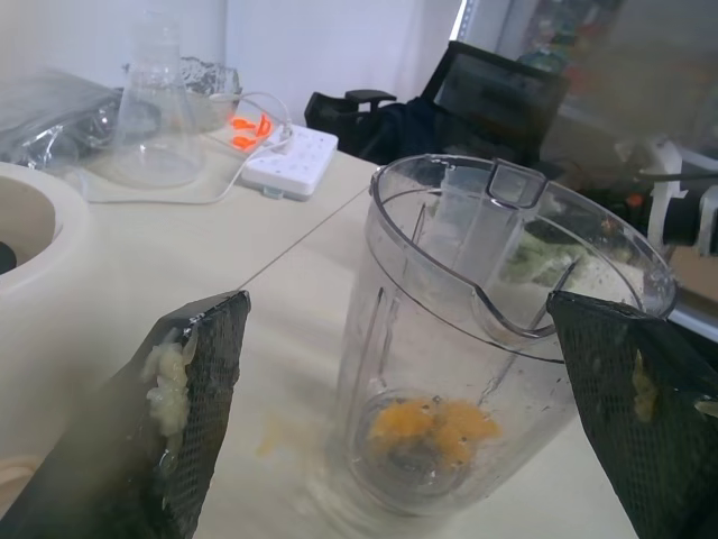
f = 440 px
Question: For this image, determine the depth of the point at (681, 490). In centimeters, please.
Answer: The point at (681, 490) sits about 5.9 centimeters away.

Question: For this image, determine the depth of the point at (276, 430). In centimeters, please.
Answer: The point at (276, 430) sits about 27.5 centimeters away.

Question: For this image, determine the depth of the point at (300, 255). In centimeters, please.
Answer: The point at (300, 255) sits about 43.2 centimeters away.

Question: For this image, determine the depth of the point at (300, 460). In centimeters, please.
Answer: The point at (300, 460) sits about 26.3 centimeters away.

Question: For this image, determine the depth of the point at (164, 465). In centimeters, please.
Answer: The point at (164, 465) sits about 5.8 centimeters away.

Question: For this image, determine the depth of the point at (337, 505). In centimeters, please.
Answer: The point at (337, 505) sits about 24.6 centimeters away.

